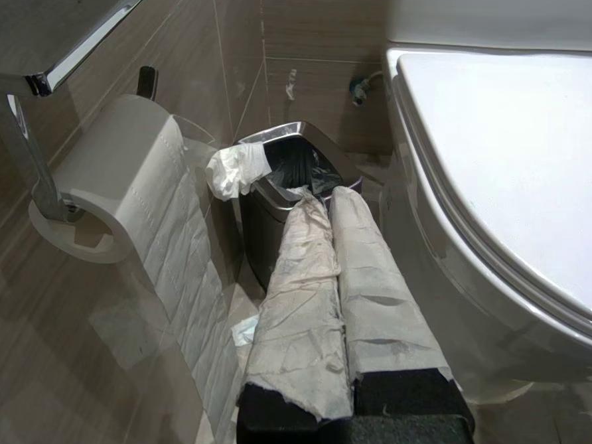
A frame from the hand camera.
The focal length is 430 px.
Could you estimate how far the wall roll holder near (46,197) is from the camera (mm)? About 222 millimetres.
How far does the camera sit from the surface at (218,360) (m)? About 0.469 metres.
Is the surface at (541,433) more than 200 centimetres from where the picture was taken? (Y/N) N.
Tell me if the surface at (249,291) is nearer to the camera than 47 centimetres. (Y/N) N.
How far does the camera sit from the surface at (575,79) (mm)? About 616 millimetres.
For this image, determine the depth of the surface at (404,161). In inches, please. About 23.2 inches.
